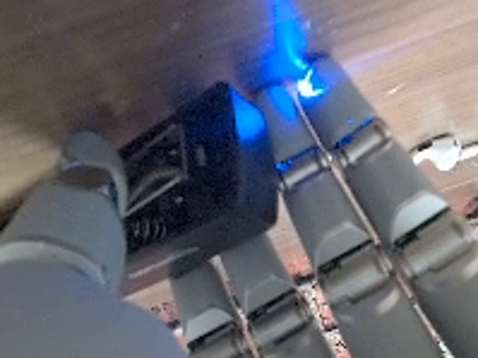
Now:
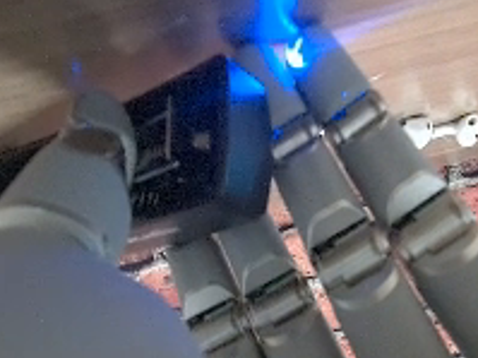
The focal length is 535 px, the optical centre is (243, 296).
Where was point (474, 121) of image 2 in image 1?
out of view
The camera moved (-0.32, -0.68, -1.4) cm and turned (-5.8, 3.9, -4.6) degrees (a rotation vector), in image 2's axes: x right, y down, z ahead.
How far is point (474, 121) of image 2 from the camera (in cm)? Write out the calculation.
In image 1: out of view, so can't triangulate
Depth ≈ 32.1 cm
